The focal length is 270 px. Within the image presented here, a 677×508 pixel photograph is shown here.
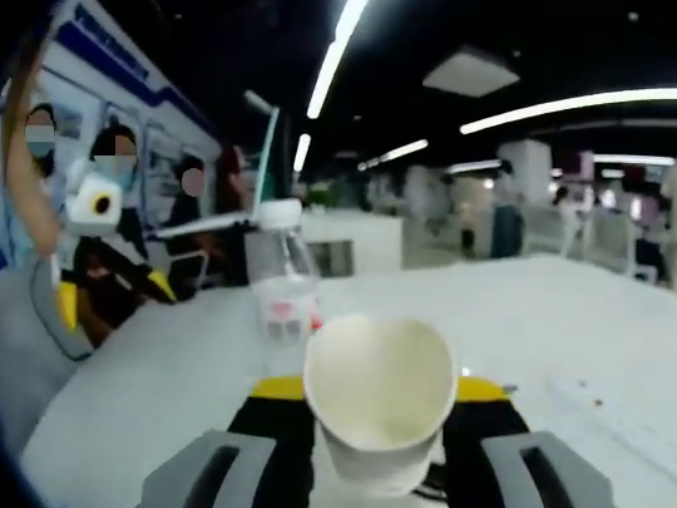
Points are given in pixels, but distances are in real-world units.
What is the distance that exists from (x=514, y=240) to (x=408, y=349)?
3212 millimetres

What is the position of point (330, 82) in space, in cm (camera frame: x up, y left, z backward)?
(234.9, 19.0, -311.4)

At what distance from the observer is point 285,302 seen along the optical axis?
0.18m

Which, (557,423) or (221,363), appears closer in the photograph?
(557,423)

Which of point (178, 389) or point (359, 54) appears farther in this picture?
point (359, 54)

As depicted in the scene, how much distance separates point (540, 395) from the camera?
0.17 m

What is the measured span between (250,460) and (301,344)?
13.7 cm

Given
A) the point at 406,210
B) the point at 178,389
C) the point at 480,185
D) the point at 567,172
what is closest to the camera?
the point at 178,389

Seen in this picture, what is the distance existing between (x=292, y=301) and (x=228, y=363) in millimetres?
169

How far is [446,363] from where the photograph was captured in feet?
0.27

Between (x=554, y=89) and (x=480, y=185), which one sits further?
(x=480, y=185)

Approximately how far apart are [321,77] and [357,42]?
77.8 cm

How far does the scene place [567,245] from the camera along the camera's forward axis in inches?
70.98

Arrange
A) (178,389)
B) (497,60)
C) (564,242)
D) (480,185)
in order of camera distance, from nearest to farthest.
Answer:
(178,389), (564,242), (497,60), (480,185)

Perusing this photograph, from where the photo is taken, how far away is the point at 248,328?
1.219 ft

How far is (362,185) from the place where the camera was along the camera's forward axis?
525.3 centimetres

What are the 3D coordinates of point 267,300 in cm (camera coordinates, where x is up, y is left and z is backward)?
(-3.2, 5.0, -18.2)

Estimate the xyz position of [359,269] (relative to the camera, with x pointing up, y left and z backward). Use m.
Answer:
(-0.115, -0.158, -2.035)

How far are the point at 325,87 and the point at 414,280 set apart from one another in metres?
3.65

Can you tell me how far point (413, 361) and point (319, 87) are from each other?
3.98 meters

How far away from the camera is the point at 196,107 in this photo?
3332mm

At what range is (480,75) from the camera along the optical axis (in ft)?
7.59

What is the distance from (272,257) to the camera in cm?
18.7
